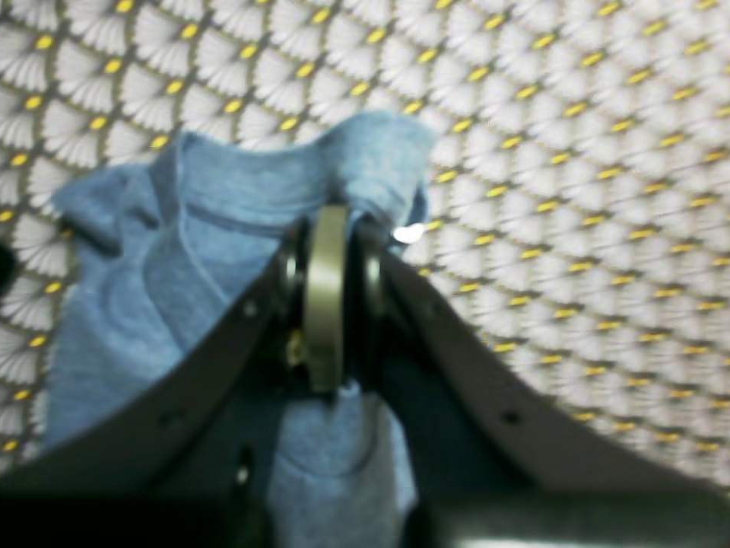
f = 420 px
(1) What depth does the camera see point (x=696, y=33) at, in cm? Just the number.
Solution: 22.8
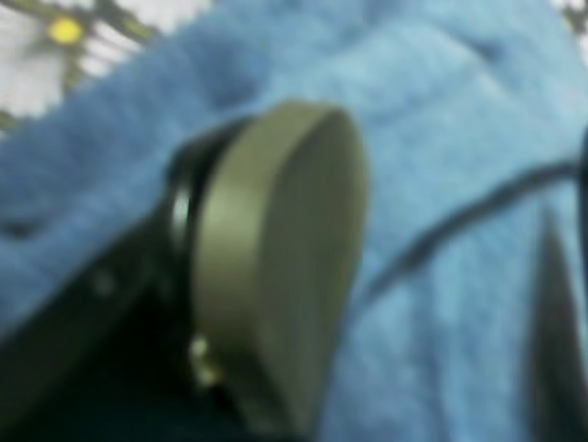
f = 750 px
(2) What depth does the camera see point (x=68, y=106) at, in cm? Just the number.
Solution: 17.9
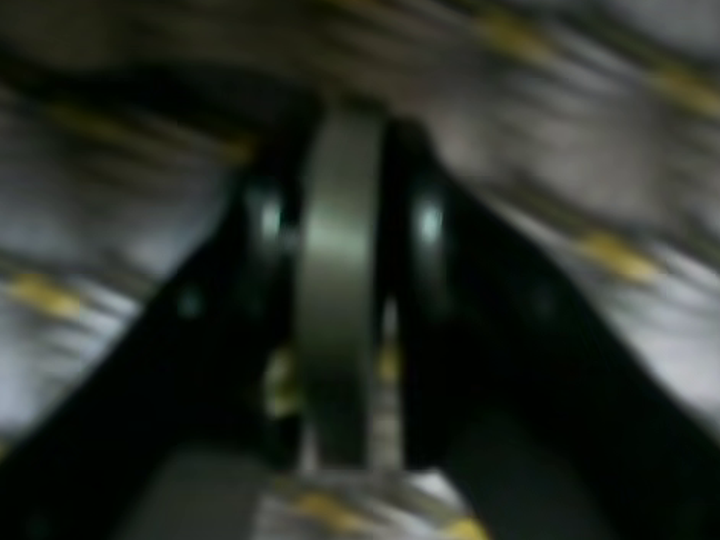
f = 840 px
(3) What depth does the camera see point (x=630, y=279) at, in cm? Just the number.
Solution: 12.9
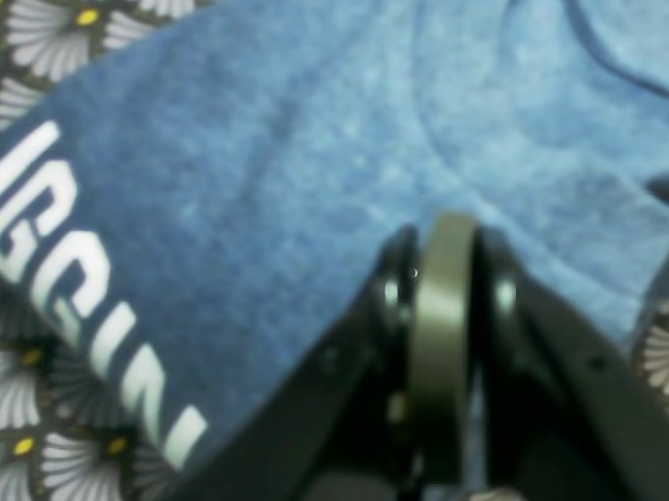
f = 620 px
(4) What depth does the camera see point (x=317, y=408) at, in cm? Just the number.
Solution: 7.6
